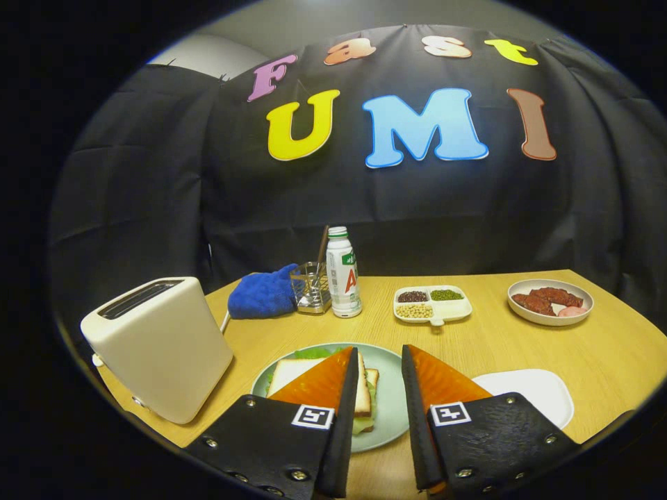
In this image, is the blue mitt located at (263, 292) over 700 mm away from the camera? Write 1 for yes and 0 for no.
0
Of the pale green plate located at (390, 416) and the white bottle located at (342, 274), which has the smaller depth? Answer in a sentence.
It looks like the pale green plate is nearer.
If I'm looking through this camera, how far away is the spot at pixel (441, 382) in millimetres? Tell me briefly.
Maybe 81 mm.
What's the range from the camera to the spot at pixel (235, 167) in millimetres? Answer in a sentence.
The depth is 863 mm.
Which is closest to the camera between the spot at pixel (435, 408) and the spot at pixel (465, 326)? Answer in a sentence.
The spot at pixel (435, 408) is nearer.
What's the camera depth reading for the spot at pixel (465, 180) in millimetres? Answer in a sentence.
It's roughly 516 mm from the lens.
For this image, determine the depth of the spot at pixel (472, 265). [millimetres] Answer in a sentence.
That's 572 mm.
